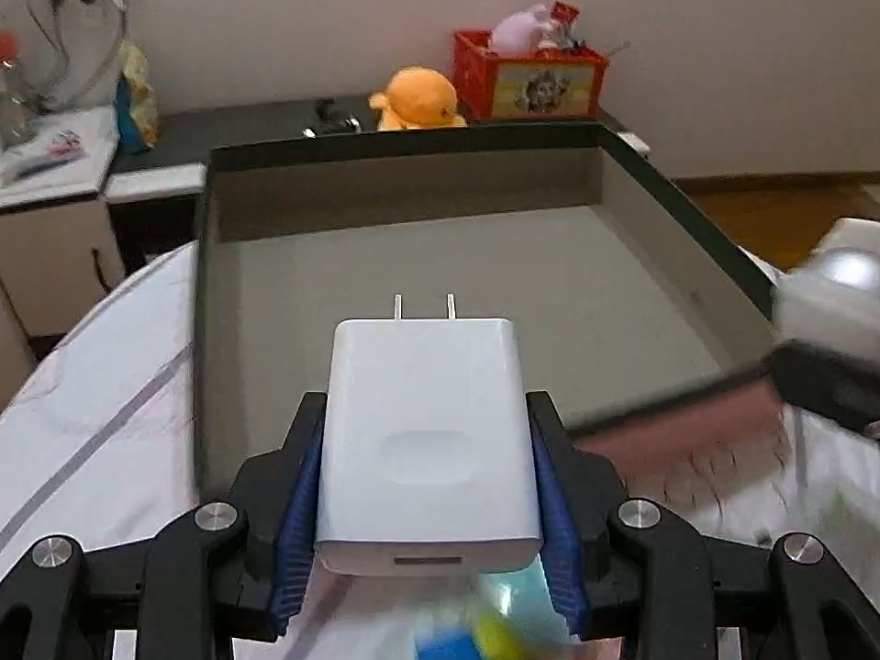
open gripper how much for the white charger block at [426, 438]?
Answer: Something like 38 millimeters.
